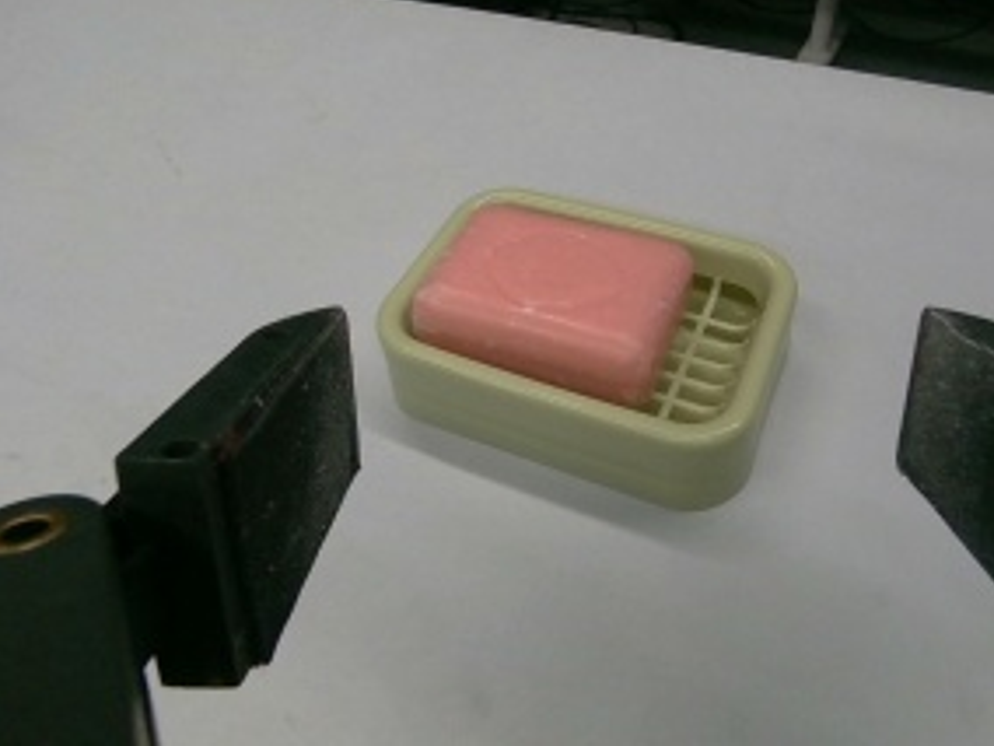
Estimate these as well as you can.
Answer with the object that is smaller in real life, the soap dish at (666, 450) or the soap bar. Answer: the soap bar
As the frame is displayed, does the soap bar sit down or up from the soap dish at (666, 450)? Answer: up
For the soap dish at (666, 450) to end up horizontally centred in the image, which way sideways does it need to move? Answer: left
